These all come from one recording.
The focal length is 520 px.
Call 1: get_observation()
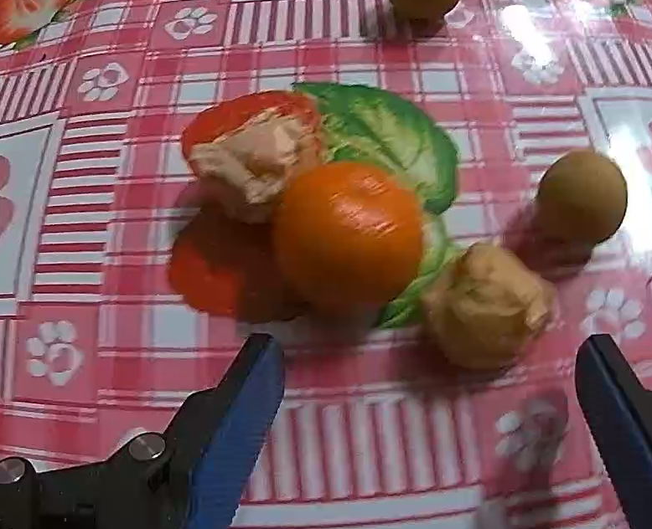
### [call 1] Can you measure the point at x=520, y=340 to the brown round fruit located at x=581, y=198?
41mm

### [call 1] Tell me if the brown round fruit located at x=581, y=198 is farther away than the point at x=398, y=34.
no

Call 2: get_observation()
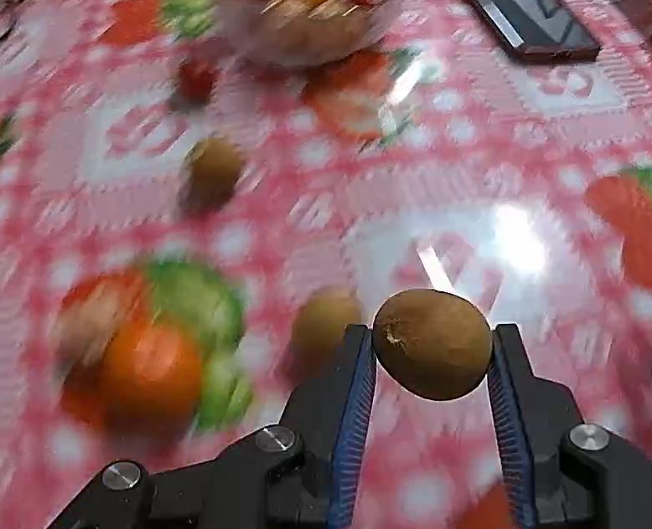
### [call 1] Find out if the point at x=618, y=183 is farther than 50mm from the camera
yes

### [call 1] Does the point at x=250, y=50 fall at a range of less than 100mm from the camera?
no

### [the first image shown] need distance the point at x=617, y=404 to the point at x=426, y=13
137mm

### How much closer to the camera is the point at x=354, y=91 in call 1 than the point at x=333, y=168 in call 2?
84mm

